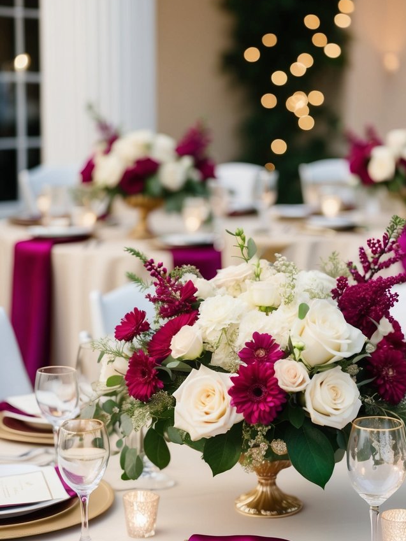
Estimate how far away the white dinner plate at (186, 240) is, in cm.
374.4
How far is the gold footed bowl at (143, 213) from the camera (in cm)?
390.6
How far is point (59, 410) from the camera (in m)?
1.648
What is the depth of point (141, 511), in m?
1.433
